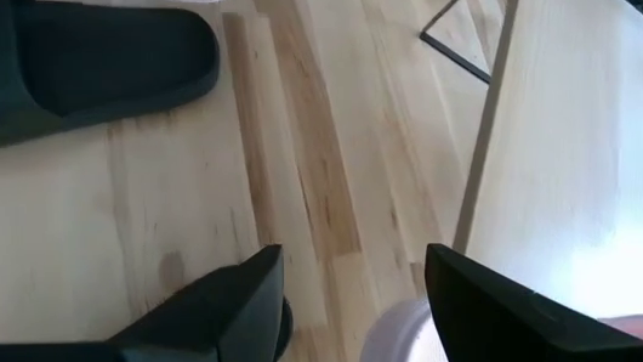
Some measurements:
- depth to the spot at (488, 33): 49.7 cm.
- the spot at (41, 148) depth from viewpoint: 26.7 cm.
- the spot at (544, 289) range from camera: 21.0 cm.
- the spot at (484, 214) distance from viewpoint: 20.9 cm.
